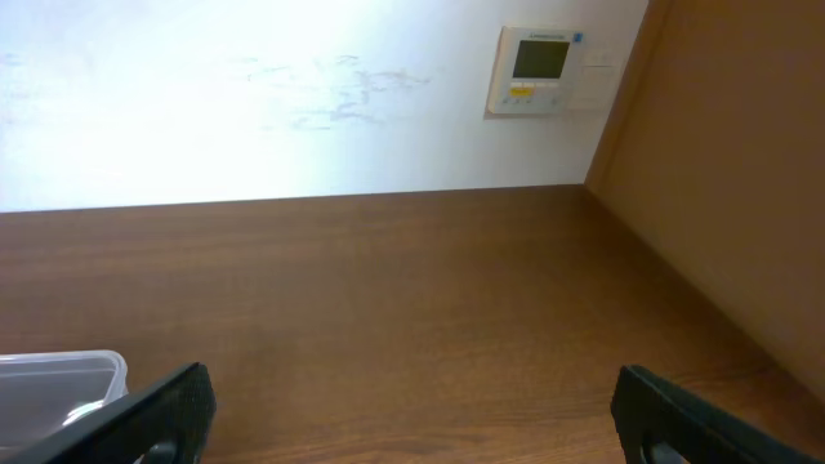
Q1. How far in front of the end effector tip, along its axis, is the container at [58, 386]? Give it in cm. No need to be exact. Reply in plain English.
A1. 15 cm more.

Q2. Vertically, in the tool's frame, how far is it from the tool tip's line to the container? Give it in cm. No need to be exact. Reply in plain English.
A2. Estimate: 15 cm down.

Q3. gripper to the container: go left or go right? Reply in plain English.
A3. The answer is left.

